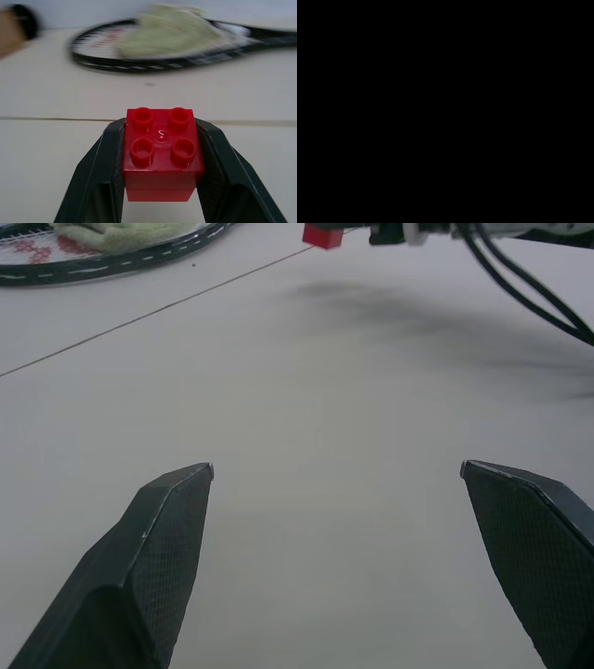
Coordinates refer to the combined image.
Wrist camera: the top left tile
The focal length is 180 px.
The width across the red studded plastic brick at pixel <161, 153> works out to 3.1 centimetres.
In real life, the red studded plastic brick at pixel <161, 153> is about 4.4 centimetres long.
